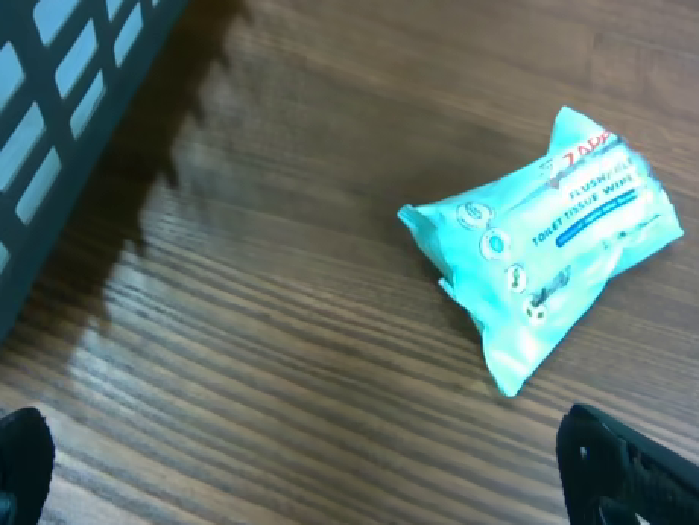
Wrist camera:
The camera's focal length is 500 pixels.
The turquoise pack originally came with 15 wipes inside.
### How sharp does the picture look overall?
Slightly soft and blurry.

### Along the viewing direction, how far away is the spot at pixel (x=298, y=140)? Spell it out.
twenty-five centimetres

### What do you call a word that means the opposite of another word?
A word with the opposite meaning is called an antonym.

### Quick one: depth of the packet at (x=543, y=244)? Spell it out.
twenty-one centimetres

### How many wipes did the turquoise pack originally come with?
15 wipes

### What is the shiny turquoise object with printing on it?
It is a packet of flushable toilet tissue wipes.

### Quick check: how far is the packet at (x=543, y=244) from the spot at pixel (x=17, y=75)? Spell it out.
nineteen centimetres

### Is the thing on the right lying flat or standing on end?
It is lying flat on the surface.

